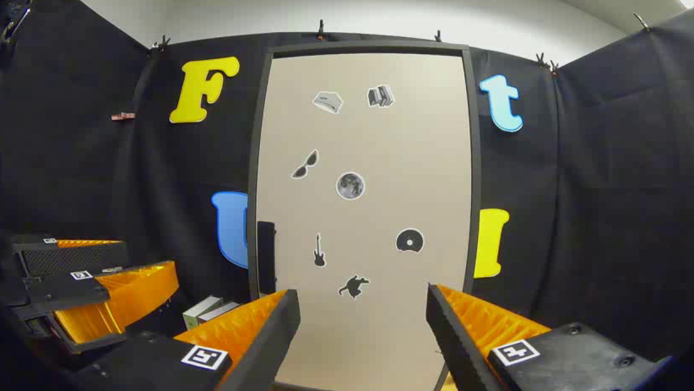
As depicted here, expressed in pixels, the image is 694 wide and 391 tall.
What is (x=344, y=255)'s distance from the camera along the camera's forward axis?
419 millimetres

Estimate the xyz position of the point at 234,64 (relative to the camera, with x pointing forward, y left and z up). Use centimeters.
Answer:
(89.3, 45.9, 57.6)

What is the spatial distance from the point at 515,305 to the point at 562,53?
1437 mm

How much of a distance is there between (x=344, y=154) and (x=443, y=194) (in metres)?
0.17

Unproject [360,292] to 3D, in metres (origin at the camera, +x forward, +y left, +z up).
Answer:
(0.415, -0.021, -0.180)

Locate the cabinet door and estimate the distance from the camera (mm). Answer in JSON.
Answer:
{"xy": [364, 220], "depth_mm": 414}

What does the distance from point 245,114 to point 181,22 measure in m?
1.02

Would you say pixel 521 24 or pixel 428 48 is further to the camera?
pixel 521 24

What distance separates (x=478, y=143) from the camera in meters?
0.38

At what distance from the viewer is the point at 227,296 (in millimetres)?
874

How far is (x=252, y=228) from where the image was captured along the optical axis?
44.1 centimetres

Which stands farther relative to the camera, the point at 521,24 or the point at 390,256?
the point at 521,24

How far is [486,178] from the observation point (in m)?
0.88

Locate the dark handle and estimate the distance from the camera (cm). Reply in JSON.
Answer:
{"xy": [266, 257], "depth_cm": 43.4}

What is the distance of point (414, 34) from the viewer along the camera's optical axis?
0.98m

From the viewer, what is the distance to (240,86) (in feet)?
2.92

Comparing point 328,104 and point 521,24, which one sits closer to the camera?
point 328,104

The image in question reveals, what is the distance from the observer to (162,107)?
894mm

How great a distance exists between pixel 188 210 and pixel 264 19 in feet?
3.56
